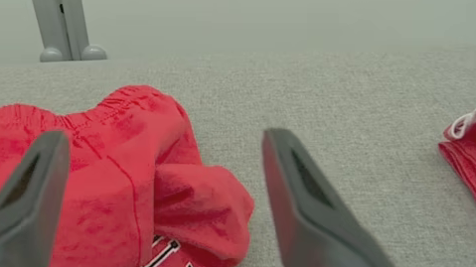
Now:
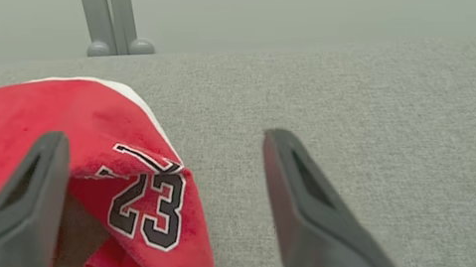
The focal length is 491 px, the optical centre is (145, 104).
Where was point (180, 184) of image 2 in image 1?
moved
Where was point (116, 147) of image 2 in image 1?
hidden
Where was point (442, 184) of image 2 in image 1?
[349, 176]
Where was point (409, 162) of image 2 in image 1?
[323, 157]
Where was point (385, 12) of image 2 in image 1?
[322, 21]
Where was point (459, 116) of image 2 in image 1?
[370, 116]
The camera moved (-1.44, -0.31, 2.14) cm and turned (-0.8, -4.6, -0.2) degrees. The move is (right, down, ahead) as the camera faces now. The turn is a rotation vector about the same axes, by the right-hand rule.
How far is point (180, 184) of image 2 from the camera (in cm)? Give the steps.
Same point in image 1: it moved, so can't triangulate
Depth by eye ≈ 19.2 cm
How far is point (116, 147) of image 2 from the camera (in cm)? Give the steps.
Same point in image 1: hidden, so can't triangulate
Depth by eye ≈ 18.8 cm
